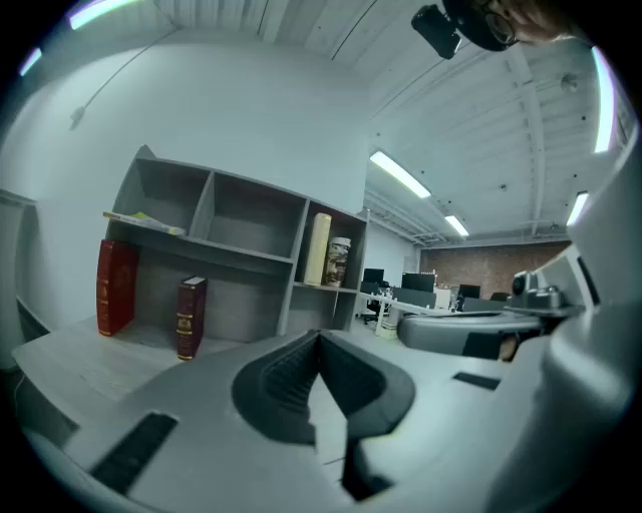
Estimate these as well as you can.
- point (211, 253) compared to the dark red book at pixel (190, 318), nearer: the dark red book at pixel (190, 318)
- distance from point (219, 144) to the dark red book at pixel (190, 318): 636 mm
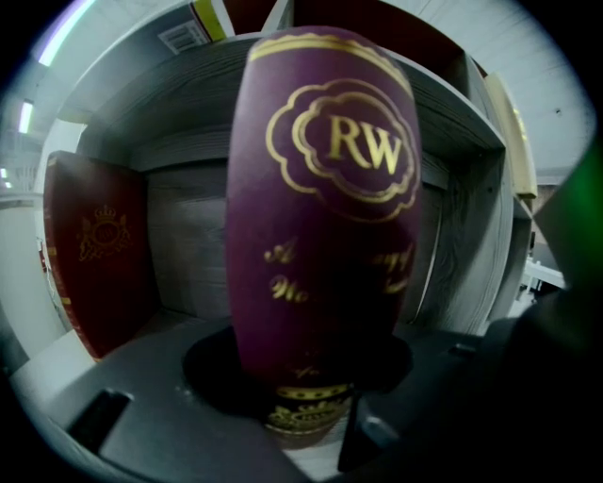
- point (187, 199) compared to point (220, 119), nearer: point (220, 119)
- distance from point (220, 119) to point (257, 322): 236 mm
